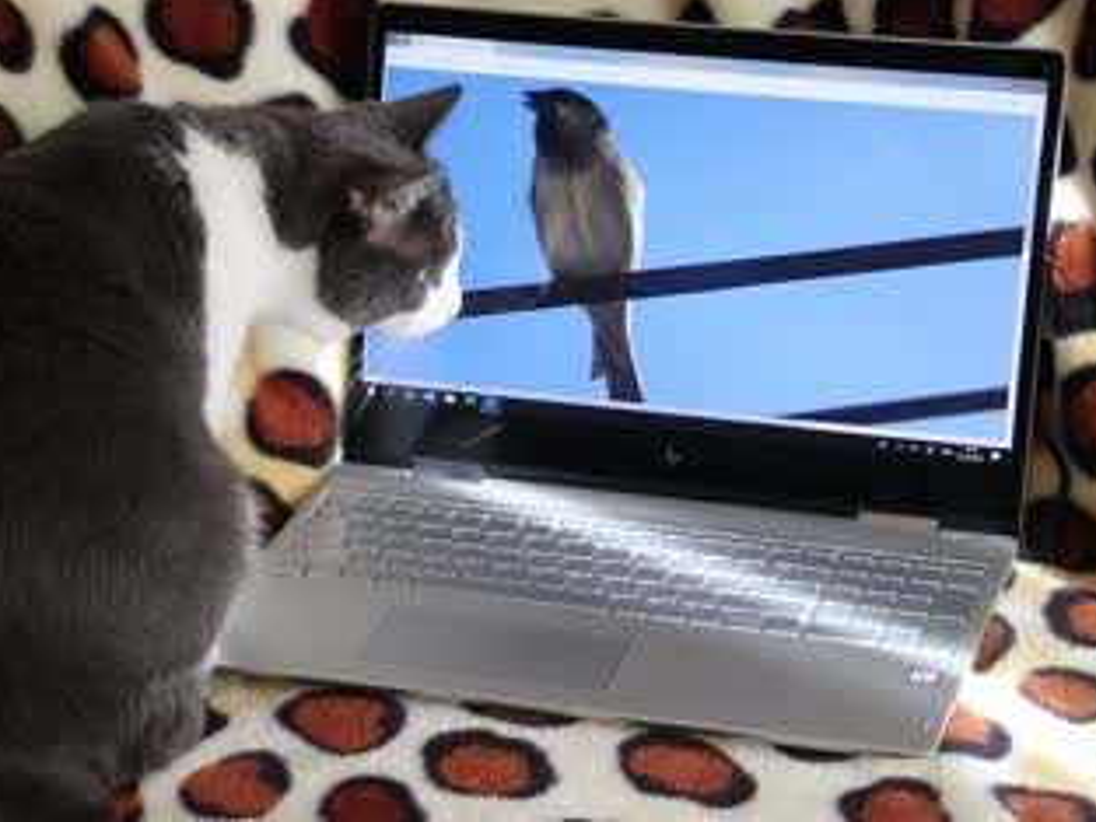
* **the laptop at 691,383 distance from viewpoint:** 155 cm
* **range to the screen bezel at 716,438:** 155 cm
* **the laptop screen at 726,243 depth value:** 155 cm
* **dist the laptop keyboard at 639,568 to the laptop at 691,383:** 11 cm
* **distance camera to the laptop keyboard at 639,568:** 150 cm
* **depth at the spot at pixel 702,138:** 155 cm
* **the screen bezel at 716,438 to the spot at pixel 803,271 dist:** 10 cm
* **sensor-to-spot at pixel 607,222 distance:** 156 cm
